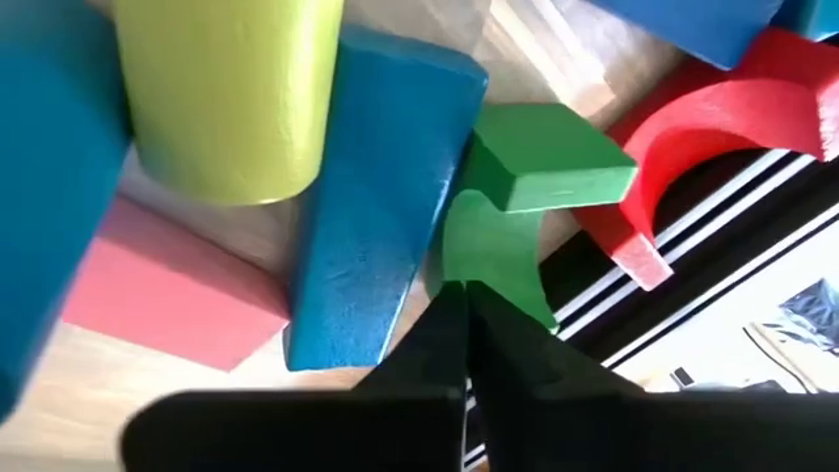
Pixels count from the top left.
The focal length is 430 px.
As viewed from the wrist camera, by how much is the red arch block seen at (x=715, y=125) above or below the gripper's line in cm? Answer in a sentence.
The end-effector-frame vertical offset from the gripper line to the red arch block seen at (x=715, y=125) comes out to 4.5 cm up.
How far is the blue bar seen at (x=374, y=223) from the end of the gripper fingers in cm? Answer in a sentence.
From the fingertips, the distance to the blue bar seen at (x=374, y=223) comes to 3.4 cm.
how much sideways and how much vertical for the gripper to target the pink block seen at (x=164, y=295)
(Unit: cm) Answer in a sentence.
Before approaching the pink block seen at (x=164, y=295), the arm must first move 6.4 cm left and 1.3 cm up.
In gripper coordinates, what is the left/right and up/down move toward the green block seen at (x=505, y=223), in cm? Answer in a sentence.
To line the gripper up with the green block seen at (x=505, y=223) in its own frame, it should move 1.1 cm right and 2.0 cm up.
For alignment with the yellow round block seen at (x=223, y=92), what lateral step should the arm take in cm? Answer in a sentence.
Measured sideways from the fingers, the position of the yellow round block seen at (x=223, y=92) is 3.5 cm left.
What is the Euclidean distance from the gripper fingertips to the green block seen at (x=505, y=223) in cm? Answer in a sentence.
Measured at the fingertips, my distance to the green block seen at (x=505, y=223) is 2.5 cm.
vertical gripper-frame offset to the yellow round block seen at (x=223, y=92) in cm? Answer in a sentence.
The vertical component of the yellow round block seen at (x=223, y=92)'s offset from the gripper axis, in the wrist image, is 5.4 cm up.
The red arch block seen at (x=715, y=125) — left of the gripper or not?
no
